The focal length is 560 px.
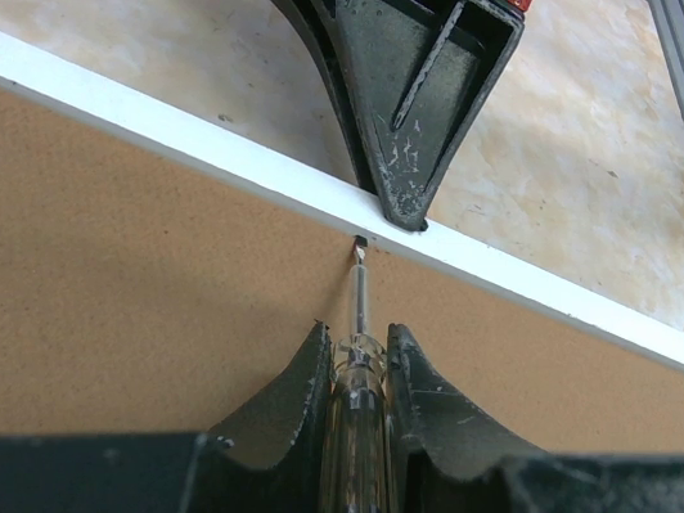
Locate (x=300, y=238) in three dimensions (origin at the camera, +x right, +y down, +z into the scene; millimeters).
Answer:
(-14, -6, 189)

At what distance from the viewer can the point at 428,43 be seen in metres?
0.193

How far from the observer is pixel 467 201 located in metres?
0.266

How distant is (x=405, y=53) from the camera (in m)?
0.192

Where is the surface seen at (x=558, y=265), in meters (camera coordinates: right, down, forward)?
(0.107, 0.005, 0.269)

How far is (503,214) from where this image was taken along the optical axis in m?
0.271

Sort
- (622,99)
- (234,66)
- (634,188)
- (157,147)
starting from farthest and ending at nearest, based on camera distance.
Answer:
1. (622,99)
2. (634,188)
3. (234,66)
4. (157,147)

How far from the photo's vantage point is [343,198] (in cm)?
20.0

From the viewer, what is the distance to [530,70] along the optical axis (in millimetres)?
357

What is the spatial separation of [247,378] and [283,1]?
0.466 feet

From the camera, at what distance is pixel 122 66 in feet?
0.733

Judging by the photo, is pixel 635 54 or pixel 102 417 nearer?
pixel 102 417

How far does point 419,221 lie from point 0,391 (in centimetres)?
13.9

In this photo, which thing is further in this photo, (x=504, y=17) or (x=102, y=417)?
(x=504, y=17)

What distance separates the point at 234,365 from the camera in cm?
15.9

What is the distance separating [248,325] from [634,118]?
0.338 meters

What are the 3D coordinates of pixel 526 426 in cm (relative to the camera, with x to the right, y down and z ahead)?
(6.4, 5.9, 18.8)

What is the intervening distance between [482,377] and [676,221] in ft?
0.741

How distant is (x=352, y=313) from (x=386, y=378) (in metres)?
0.049

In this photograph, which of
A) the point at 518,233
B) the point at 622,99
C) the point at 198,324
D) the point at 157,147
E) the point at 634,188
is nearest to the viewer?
the point at 198,324

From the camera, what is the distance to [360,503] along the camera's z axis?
0.305 feet

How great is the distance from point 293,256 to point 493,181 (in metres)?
0.139
